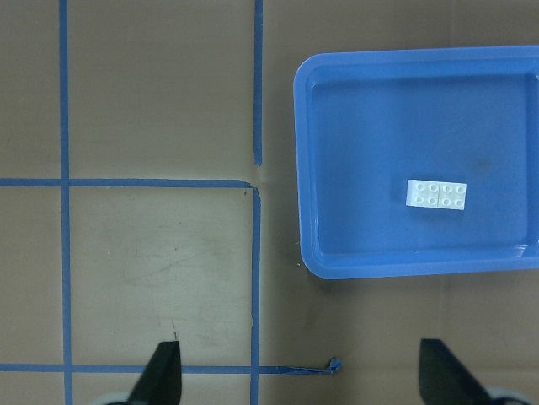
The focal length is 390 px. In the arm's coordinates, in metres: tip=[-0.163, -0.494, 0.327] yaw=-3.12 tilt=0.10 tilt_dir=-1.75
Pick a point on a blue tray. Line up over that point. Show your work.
Blue tray: at (386, 118)
Going straight down, the gripper lands at: (278, 245)
Offset right in the image ≈ 0.137 m
Offset up in the image ≈ 0.158 m
Image right, in the arm's axes = (cos(yaw), sin(yaw)) = (cos(-3.12), sin(-3.12)) = (-1.000, -0.022)
Image up, in the arm's axes = (-sin(yaw), cos(yaw)) = (0.022, -1.000)
Move = offset right × image right + offset up × image up = 0.137 × (-1.000, -0.022) + 0.158 × (0.022, -1.000) = (-0.134, -0.161) m
New position = tip + move = (-0.163, -0.494) + (-0.134, -0.161) = (-0.297, -0.655) m
Distance to move = √((-0.134)² + (-0.161)²) = 0.209 m
Lined up already (within 0.02 m)? 0.209 ≥ 0.02, so no
